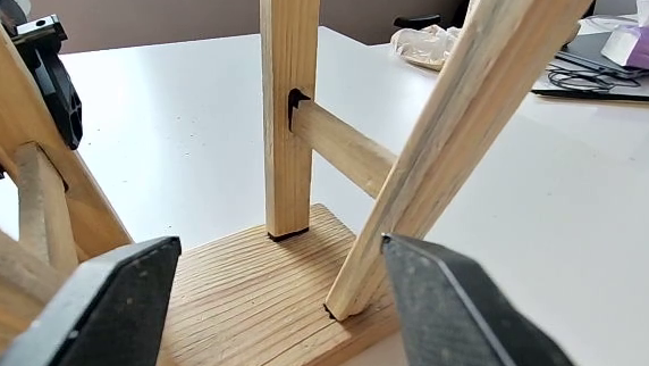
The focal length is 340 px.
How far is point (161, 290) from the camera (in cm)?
9.0
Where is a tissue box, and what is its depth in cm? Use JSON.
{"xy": [633, 46], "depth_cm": 63.3}
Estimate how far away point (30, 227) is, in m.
0.151
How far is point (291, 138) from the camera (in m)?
0.247
